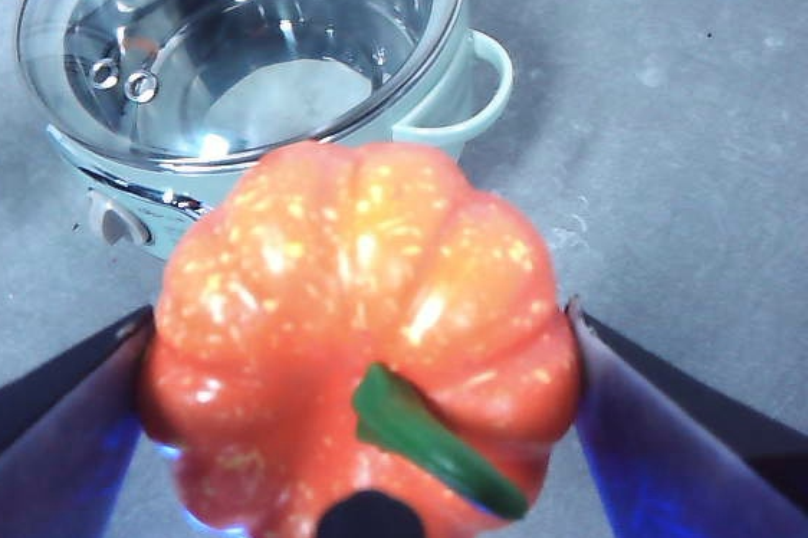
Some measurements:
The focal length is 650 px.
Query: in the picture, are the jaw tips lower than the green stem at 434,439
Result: No.
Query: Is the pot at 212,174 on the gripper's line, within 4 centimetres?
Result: no
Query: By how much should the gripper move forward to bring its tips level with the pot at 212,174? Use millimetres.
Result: 162 millimetres in the pointing direction.
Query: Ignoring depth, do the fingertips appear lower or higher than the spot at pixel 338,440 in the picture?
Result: In the picture, the fingertips appear higher than the spot at pixel 338,440.
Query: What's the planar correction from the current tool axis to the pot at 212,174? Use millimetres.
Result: Move the gripper 66 millimetres to the left and 24 millimetres down.
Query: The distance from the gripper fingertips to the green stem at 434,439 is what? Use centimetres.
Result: 5.2 centimetres away.
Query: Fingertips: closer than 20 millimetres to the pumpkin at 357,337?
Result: no
